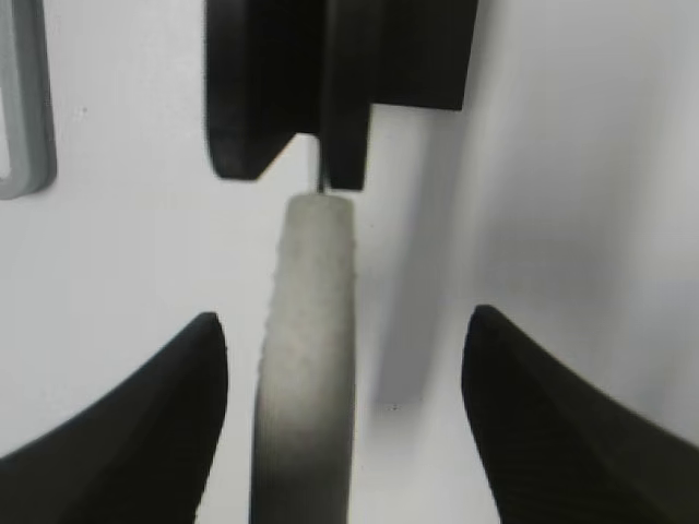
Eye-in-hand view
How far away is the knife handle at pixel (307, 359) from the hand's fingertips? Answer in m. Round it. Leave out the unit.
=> 0.04
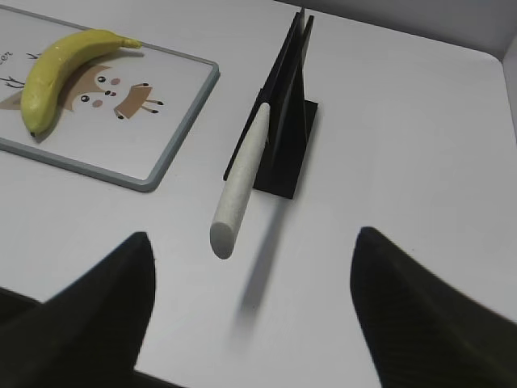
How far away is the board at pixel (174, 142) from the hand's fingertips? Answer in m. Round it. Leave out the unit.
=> 0.33
